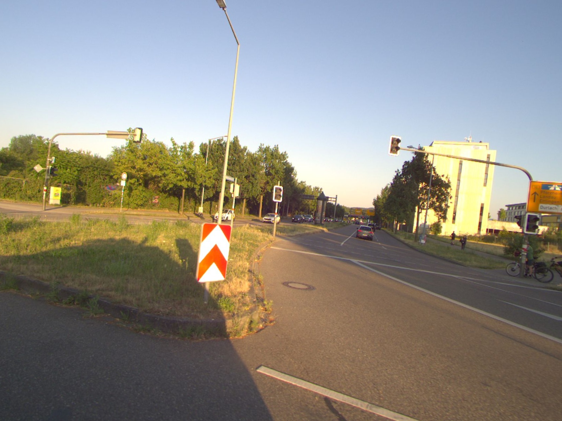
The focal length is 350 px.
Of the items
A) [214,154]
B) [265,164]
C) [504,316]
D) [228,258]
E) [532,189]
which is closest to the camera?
[228,258]

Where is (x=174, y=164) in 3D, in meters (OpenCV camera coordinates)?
(-11.94, -4.99, 38.56)

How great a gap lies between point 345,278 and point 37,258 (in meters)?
7.34

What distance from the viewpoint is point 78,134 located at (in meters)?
23.6

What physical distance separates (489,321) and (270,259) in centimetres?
675

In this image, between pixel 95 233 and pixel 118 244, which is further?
pixel 95 233

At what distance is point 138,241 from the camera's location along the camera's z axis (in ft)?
33.2

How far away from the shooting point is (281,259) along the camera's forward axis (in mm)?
12192

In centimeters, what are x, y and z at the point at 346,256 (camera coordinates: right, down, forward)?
(313, 213, 1660)

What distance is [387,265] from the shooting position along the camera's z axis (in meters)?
15.3

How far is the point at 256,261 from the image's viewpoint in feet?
35.2

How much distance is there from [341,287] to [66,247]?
20.9 ft

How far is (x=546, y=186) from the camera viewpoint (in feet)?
56.5

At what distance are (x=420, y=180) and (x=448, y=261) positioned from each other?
19129 mm

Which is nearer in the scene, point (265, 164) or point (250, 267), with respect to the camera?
point (250, 267)

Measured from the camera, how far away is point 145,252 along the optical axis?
8375 mm

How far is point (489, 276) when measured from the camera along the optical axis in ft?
56.3

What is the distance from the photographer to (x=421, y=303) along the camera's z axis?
25.7 ft

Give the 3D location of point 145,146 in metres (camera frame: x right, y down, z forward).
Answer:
(-14.08, -6.46, 35.80)

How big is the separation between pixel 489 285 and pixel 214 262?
12235 millimetres

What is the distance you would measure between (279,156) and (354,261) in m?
52.7

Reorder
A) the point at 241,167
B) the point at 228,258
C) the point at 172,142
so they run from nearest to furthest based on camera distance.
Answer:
the point at 228,258 < the point at 172,142 < the point at 241,167

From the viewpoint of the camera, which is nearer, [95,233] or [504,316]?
[504,316]
